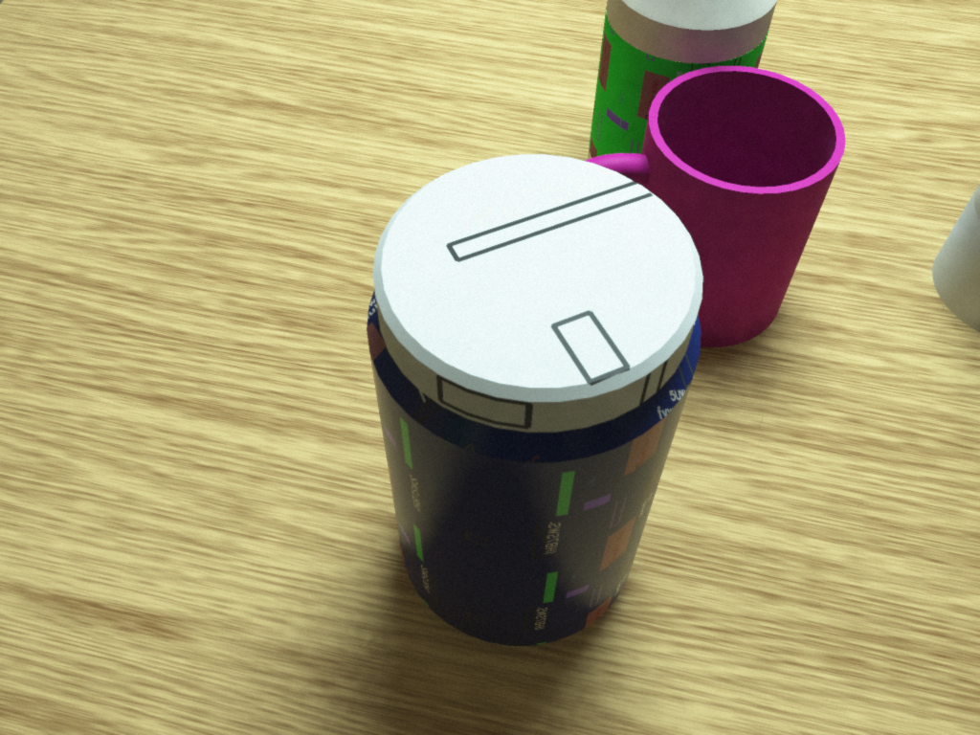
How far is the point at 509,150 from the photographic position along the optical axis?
0.422 m

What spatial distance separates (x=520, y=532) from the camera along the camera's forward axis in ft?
0.713

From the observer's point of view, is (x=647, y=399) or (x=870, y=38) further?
(x=870, y=38)

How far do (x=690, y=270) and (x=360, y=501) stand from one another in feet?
0.532

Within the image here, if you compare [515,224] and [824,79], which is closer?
[515,224]

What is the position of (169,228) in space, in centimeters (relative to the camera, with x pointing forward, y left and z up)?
(39.1, 13.6, 5.9)

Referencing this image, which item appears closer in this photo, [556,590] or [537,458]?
[537,458]

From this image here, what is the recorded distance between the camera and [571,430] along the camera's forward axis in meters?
0.190

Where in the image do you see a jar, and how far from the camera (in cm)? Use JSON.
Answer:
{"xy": [529, 386], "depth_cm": 17.8}

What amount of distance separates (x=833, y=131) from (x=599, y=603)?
0.576 ft

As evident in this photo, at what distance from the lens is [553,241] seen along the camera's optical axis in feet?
0.658

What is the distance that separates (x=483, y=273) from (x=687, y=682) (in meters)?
0.157

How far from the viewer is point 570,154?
0.421 metres

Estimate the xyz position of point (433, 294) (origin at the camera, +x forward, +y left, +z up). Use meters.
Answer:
(0.191, 0.012, 0.015)

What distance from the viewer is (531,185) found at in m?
0.211

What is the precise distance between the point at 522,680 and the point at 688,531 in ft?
0.249

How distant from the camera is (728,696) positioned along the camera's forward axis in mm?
278

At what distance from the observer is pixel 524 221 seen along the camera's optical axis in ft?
0.669
